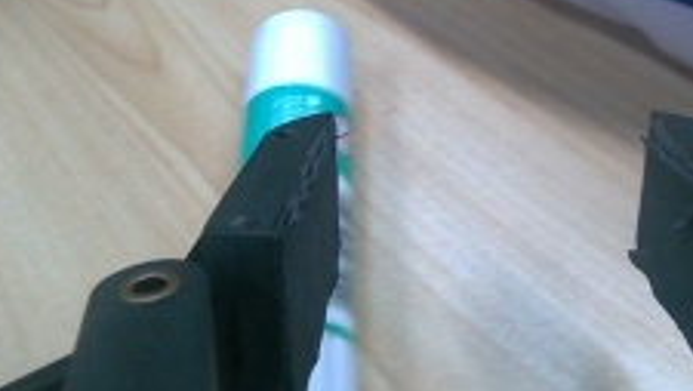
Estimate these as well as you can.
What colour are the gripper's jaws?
Black
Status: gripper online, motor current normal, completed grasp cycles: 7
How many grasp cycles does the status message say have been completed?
7 cycles
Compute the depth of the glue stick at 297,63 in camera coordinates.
About 156mm.
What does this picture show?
A black gripper's jaws are held open over a light wood-grain surface, with a white and green cylindrical tube lying partly behind the left jaw.
